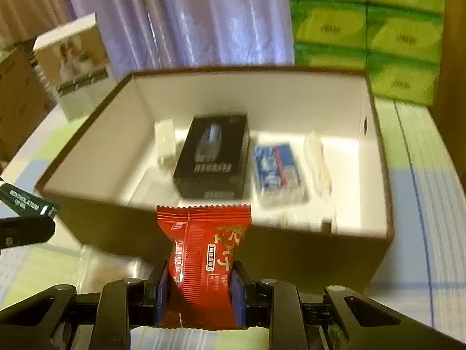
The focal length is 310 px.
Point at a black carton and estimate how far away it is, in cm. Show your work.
Location: (211, 167)
Edge pixels: (179, 156), (247, 156)
Size in the image = 247 - 179 = 68 px
Actual size ≈ 8.5 cm
Depth = focal length * actual size / size in the image = 310 * 8.5 / 68 = 38.8 cm
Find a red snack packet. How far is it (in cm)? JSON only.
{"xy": [207, 235], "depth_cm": 13.5}
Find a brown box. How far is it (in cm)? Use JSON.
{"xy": [93, 178], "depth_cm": 39.2}
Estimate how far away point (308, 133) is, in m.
0.42
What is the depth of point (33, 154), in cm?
56.4
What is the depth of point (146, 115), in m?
0.49
